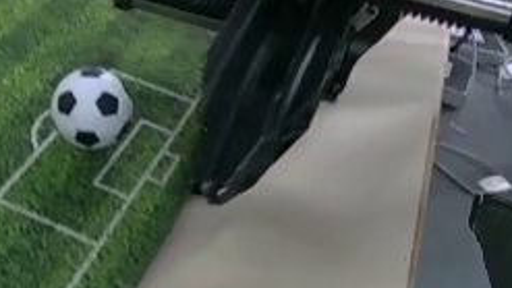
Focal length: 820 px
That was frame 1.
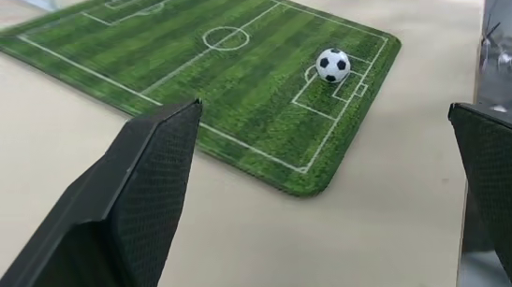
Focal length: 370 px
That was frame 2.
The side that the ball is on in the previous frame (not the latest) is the left.
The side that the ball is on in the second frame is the right.
